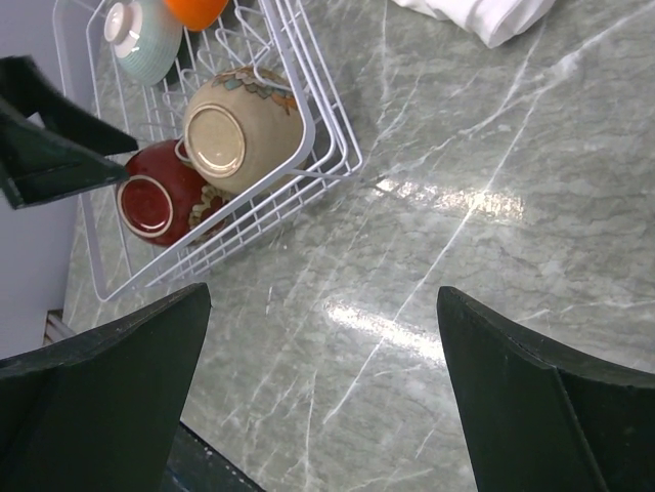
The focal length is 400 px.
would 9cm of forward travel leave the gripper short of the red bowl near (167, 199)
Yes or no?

yes

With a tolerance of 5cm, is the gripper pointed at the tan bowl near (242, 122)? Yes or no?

no

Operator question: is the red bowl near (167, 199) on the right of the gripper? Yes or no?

no

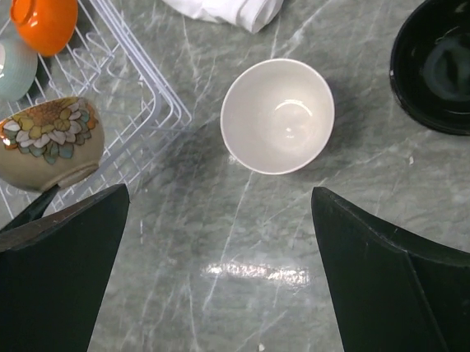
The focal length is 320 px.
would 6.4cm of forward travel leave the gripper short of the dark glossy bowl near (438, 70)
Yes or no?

yes

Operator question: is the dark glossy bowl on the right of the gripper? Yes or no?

yes

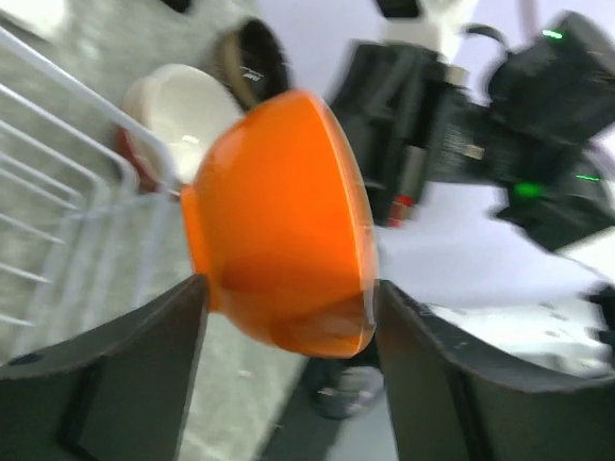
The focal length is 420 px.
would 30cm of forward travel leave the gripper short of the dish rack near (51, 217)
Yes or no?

no

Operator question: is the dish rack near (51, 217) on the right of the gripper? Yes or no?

no

